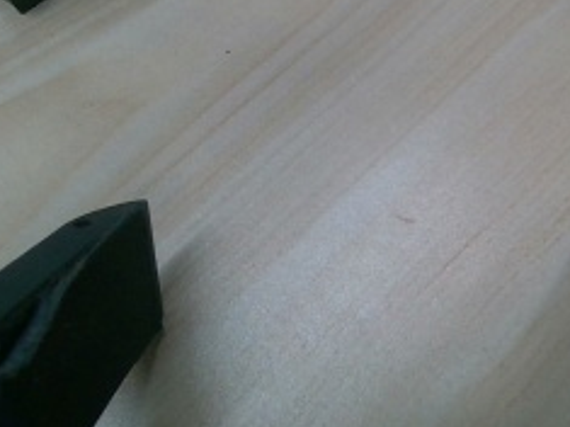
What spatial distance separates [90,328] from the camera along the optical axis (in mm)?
74

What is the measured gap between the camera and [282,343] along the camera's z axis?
112 millimetres

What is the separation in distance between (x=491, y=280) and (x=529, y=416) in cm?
2.8

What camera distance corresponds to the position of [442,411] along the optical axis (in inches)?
3.98

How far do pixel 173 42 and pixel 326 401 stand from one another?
10.4 cm

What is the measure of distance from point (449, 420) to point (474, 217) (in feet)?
0.145

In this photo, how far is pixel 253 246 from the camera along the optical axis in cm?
12.2

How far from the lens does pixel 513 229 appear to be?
0.115 meters

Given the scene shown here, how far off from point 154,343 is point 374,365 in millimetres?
43

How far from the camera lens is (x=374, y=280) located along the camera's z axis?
11.4cm

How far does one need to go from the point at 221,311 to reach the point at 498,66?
94mm

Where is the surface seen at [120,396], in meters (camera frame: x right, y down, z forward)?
(-0.028, 0.031, 0.097)

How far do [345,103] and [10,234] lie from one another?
8.5cm

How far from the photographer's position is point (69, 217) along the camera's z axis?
13.1cm

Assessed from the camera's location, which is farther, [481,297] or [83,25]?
[83,25]

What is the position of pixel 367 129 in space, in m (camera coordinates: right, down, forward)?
(0.021, -0.021, 0.130)

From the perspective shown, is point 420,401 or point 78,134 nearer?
point 420,401

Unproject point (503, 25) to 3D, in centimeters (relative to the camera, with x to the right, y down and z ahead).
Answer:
(6.2, -5.3, 13.9)

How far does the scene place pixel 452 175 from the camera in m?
0.122

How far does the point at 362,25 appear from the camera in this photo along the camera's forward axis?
0.145 metres
